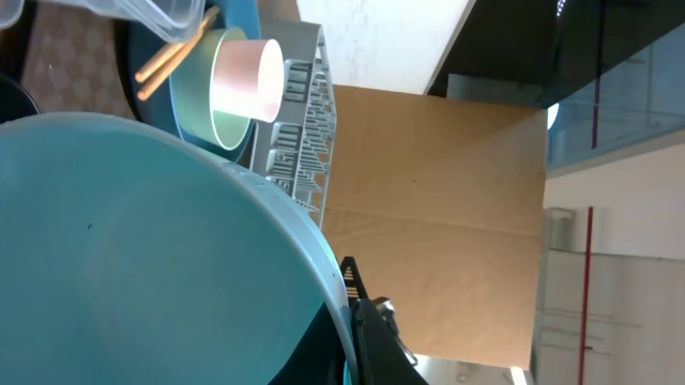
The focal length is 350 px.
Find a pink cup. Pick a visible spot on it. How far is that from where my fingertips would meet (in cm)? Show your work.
Where the fingertips would meet: pixel (341, 316), depth ≈ 9.5 cm
Pink cup: pixel (248, 81), depth ≈ 29.9 cm
Ahead = object depth − fingertip depth = 29.9 − 9.5 = 20.4 cm
Right of the fingertips ≈ -8.2 cm
Down from the fingertips ≈ -13.0 cm
Distance = √(ahead² + right² + down²) = √(20.4² + (-8.2)² + (-13.0)²) = 25.5 cm
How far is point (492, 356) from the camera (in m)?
1.039
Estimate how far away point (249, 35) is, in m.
0.394
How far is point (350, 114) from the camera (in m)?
1.111
